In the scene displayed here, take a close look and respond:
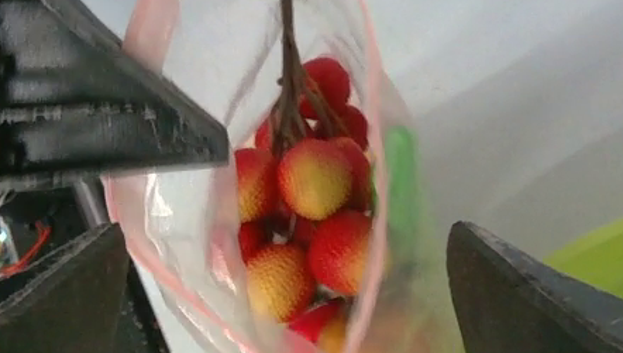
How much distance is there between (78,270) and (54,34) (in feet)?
0.374

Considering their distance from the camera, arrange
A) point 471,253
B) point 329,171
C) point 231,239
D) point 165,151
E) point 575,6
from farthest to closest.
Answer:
point 575,6
point 329,171
point 231,239
point 165,151
point 471,253

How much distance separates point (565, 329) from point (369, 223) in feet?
0.626

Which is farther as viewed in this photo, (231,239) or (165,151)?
(231,239)

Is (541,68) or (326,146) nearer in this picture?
(326,146)

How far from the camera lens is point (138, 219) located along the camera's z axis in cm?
22.1

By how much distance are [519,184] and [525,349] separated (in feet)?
1.345

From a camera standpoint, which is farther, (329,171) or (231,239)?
(329,171)

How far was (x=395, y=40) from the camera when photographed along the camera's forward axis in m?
0.558

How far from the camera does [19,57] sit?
19.6 cm

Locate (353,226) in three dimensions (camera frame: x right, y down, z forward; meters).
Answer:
(0.019, 0.023, 0.278)

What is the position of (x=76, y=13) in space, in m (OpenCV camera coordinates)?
(-0.079, -0.055, 0.200)

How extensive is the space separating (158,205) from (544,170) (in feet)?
1.182

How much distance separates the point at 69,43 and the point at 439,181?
14.17 inches

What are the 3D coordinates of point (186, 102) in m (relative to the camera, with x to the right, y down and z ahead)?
(-0.045, -0.027, 0.216)

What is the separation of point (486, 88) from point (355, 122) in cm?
24.1

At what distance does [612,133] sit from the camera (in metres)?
0.492

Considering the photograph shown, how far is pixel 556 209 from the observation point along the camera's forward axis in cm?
47.9

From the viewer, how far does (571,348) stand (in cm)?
8.5

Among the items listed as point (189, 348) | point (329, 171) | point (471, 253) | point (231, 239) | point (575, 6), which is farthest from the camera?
point (575, 6)

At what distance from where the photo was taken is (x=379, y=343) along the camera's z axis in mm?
216

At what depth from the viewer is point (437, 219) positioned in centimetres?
49.3

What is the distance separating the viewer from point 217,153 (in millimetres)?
222
